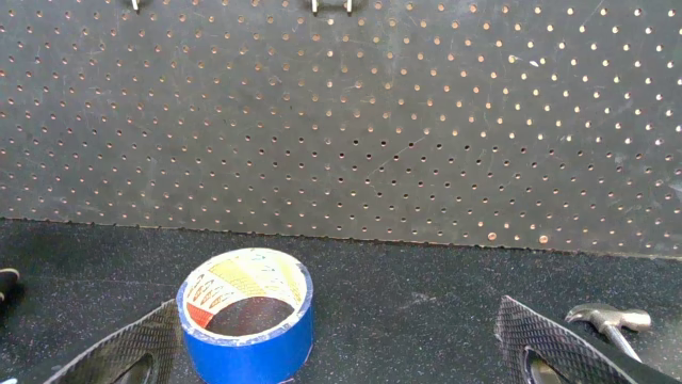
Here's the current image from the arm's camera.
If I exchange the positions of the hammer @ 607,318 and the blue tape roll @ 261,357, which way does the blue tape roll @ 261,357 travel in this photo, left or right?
right
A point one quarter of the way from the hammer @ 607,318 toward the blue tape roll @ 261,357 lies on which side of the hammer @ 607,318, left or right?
left
